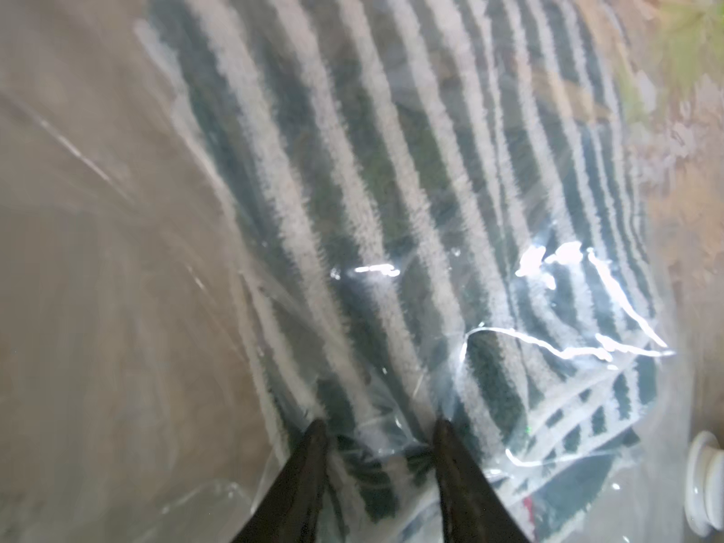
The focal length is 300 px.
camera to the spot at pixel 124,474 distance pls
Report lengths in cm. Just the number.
9.0
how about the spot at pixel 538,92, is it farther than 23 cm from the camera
no
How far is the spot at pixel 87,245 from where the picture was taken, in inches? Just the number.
3.5
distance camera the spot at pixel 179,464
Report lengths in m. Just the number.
0.093
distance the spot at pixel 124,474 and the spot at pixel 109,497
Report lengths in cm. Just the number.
0.6
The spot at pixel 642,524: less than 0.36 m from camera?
yes
